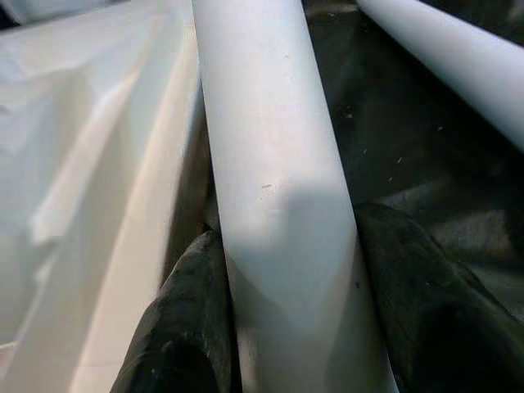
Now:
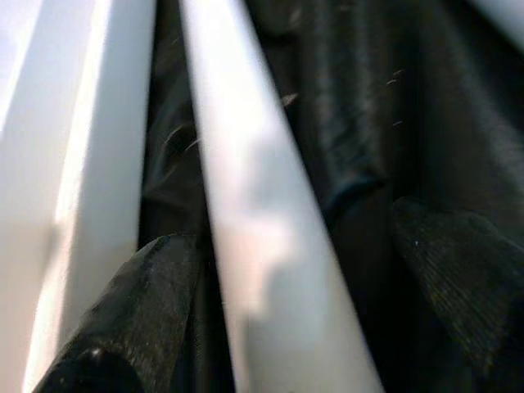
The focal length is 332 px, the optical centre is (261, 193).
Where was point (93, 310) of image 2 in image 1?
on the gripper
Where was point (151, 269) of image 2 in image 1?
on the gripper
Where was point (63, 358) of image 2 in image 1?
on the gripper
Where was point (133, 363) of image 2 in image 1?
on the gripper
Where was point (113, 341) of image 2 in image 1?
on the gripper
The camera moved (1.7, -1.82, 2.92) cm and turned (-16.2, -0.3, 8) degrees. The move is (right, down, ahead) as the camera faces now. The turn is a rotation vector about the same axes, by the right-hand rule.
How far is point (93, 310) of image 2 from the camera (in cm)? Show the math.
In image 1: it moves with the camera, so can't triangulate
Estimated depth: about 6.5 cm
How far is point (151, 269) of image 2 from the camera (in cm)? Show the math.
In image 1: it moves with the camera, so can't triangulate
Estimated depth: about 7.7 cm
